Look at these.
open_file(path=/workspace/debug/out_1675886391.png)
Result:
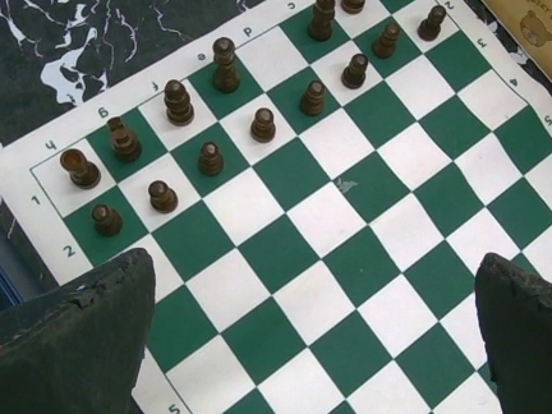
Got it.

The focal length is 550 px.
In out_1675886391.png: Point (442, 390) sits 323 mm from the camera.
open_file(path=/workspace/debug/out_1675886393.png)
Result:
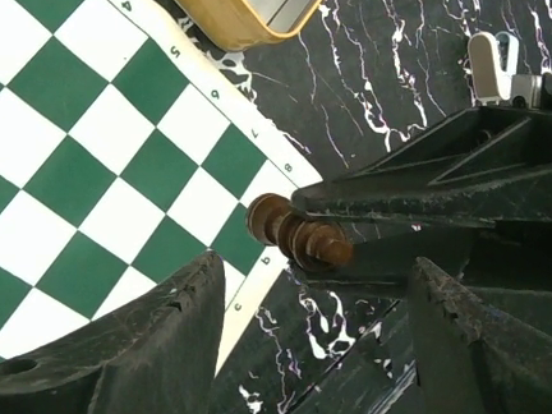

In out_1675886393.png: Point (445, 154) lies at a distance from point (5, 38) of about 228 mm.
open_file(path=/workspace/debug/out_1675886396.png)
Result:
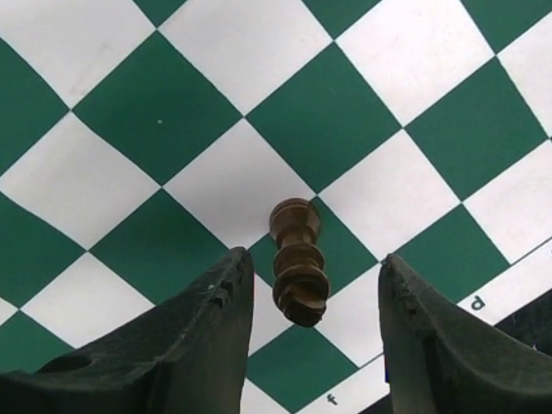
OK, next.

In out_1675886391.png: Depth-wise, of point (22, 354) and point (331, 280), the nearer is point (22, 354).
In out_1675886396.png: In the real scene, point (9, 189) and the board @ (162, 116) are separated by 57 mm, point to point.
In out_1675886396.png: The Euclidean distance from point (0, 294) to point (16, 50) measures 89 mm.
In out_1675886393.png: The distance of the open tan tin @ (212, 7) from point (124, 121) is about 83 mm.
